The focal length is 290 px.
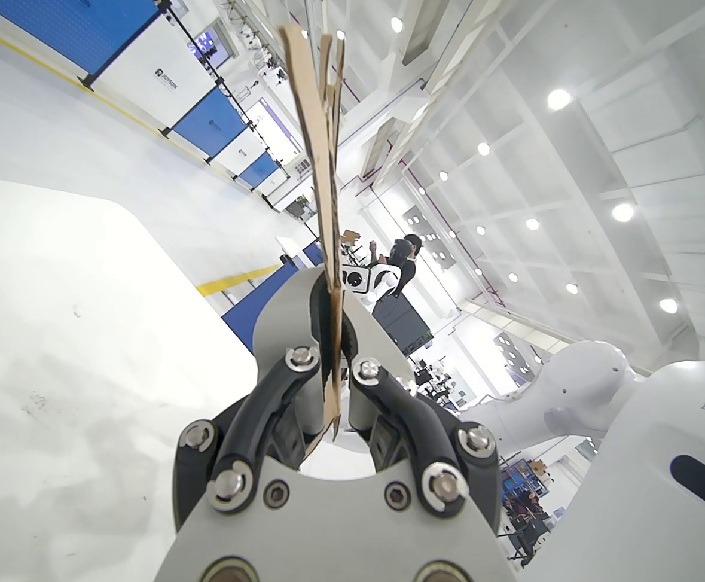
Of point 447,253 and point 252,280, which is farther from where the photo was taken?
point 447,253

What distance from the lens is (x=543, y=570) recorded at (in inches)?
10.43

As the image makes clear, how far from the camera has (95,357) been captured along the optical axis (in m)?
0.317

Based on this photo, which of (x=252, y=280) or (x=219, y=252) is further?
(x=252, y=280)

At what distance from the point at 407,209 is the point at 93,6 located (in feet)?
20.775

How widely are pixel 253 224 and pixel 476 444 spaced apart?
5.279 m

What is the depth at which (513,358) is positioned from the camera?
6.879 m

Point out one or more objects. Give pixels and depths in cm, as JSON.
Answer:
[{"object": "blue panel", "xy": [52, 15], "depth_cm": 183.8}, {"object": "white panel", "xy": [159, 62], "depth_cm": 287.9}]

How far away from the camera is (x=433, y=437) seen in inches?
2.79

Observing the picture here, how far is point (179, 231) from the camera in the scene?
239.6cm

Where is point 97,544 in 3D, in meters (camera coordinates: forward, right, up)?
(0.203, -0.217, -0.216)

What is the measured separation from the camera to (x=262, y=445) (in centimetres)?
6.8

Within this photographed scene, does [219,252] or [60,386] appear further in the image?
[219,252]

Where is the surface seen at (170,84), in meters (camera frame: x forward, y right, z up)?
(3.185, -2.175, 2.475)

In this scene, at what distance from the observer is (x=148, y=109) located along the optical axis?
10.664 ft

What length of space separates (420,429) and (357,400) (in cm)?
2.2

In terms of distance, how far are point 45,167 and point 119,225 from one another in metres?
1.677

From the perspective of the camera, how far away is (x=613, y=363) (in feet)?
1.284
